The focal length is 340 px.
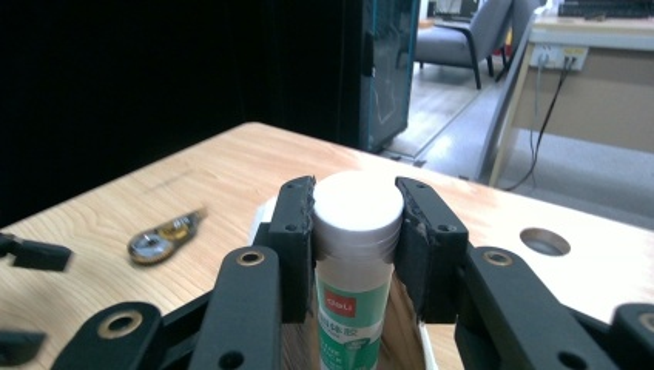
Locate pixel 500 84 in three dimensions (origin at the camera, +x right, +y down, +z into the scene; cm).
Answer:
(163.1, -94.3, 312.1)

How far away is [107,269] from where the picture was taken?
1.162ft

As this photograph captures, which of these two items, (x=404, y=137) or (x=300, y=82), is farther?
(x=404, y=137)

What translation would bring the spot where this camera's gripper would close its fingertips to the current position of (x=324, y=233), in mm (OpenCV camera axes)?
(-9, 6, -25)

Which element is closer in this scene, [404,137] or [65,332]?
[65,332]

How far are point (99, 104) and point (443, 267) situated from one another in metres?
1.218

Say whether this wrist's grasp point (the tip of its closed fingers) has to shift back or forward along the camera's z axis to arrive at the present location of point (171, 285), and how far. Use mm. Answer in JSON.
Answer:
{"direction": "forward", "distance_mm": 220}

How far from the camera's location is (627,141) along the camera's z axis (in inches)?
49.59

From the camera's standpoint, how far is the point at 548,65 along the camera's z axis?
1.273 meters

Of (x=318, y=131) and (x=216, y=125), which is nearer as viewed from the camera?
(x=216, y=125)

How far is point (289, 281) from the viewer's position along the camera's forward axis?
76 millimetres

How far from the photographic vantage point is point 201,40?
1255 millimetres

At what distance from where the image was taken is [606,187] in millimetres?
1605

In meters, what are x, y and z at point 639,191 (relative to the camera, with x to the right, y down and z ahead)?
(1.470, 0.034, 1.564)

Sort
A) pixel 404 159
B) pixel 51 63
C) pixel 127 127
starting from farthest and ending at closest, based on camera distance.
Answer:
pixel 404 159
pixel 127 127
pixel 51 63

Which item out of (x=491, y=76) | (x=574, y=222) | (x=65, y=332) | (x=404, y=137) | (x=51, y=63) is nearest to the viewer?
(x=65, y=332)

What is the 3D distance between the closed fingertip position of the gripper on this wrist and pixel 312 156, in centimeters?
45.3

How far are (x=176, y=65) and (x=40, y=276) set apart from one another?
1024mm

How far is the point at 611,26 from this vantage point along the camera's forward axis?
1.127 meters

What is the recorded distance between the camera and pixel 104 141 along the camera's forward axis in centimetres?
105.4

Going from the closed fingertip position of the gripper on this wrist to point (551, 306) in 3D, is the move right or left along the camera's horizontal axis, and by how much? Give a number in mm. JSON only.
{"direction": "right", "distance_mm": 29}

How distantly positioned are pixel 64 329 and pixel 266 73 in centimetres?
141.8

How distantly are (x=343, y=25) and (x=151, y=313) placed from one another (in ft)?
4.733

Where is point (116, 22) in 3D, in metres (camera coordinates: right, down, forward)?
(-0.632, -0.489, 1.002)

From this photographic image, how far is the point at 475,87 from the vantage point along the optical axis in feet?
10.056

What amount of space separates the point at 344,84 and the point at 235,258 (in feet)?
4.861

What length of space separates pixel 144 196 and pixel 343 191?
1.505 ft
